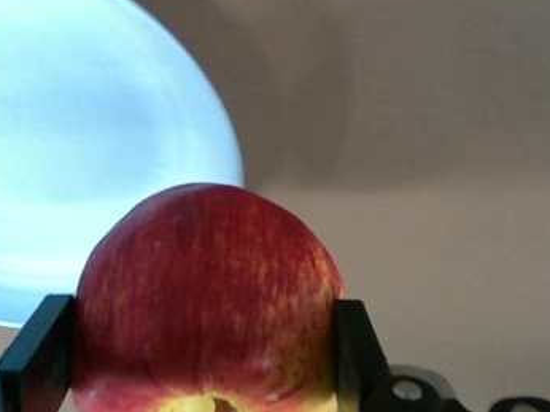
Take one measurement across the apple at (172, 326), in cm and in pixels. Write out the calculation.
True size ≈ 6.1 cm
Edge pixels: (75, 321), (333, 335)
Apparent size = √((333 - 75)² + (335 - 321)²) = 258 px
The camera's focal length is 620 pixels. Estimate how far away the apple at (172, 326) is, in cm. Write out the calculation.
Depth = focal length · true size / apparent size = 620 · 6.1 / 258 = 14.7 cm
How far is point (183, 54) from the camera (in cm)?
20.5
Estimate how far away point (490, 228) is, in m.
0.283
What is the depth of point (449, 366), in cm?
34.7
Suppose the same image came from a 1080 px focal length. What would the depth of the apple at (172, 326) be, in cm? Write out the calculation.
Depth = focal length · true size / apparent size = 1080 · 6.1 / 258 = 25.5 cm
